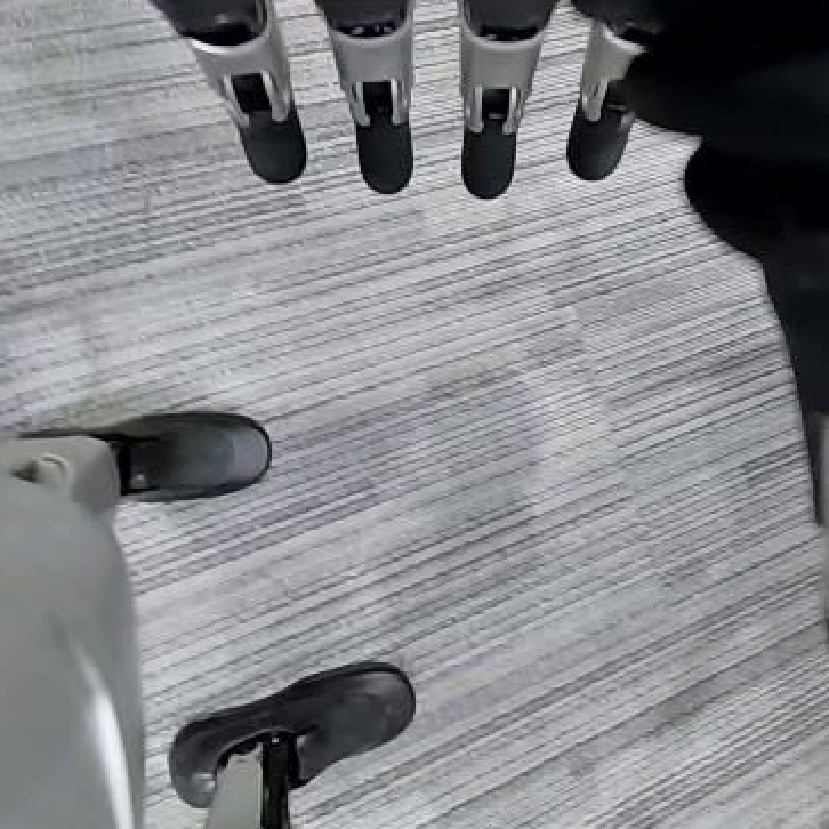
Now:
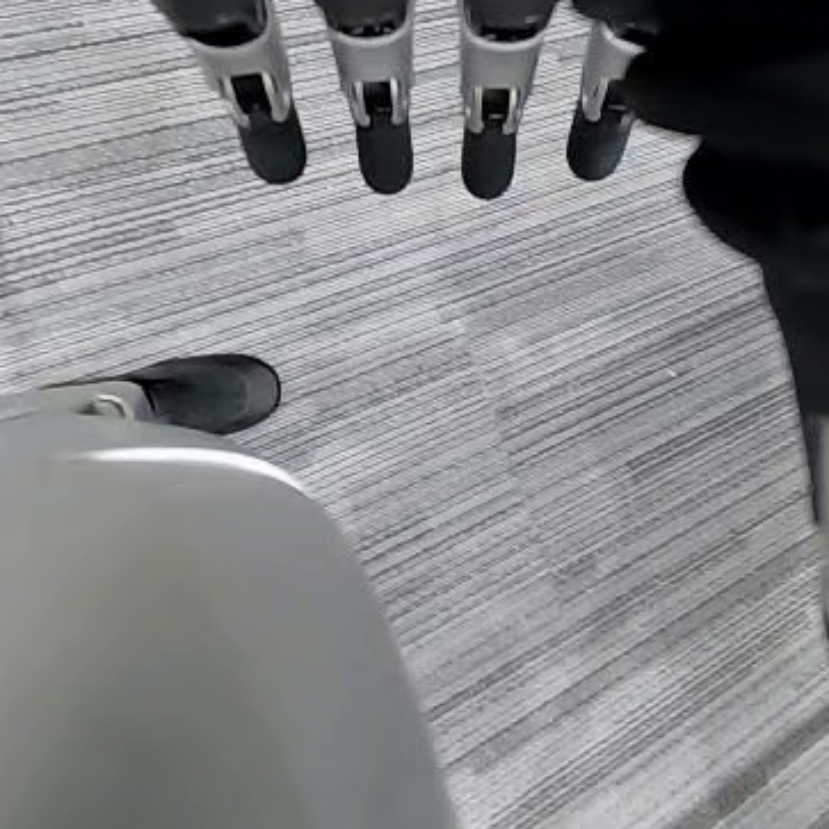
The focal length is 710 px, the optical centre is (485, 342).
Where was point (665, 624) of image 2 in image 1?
[777, 640]
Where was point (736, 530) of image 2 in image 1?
out of view
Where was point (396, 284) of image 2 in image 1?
[510, 267]
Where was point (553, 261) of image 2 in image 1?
[673, 251]
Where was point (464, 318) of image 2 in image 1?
[577, 304]
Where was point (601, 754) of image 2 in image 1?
[704, 771]
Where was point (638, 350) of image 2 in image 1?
[756, 348]
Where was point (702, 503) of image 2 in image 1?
hidden
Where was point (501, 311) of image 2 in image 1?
[616, 299]
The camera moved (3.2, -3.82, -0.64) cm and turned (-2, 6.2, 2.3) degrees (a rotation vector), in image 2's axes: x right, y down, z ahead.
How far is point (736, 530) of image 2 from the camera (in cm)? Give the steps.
Match in image 1: out of view, so can't triangulate
Estimated depth ≈ 79.6 cm
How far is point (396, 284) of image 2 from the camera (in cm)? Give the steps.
Match in image 1: (510, 267)
Lens distortion: small
With the camera's turn undone = (510, 267) rotated by (2, -6.2, -2.3) degrees = (429, 242)
Shift in y = 242 − 284 = -42 px
Pixels from centre = 242 − 342 = -100 px
Depth = (focal length × move down − pixels from centre × move ahead) / shift = (710 × (-3.82) − (-100) × (-0.64)) / (-42) = (-2712.2 − 64) / (-42) = -2776.2 / (-42) = 66.1 cm
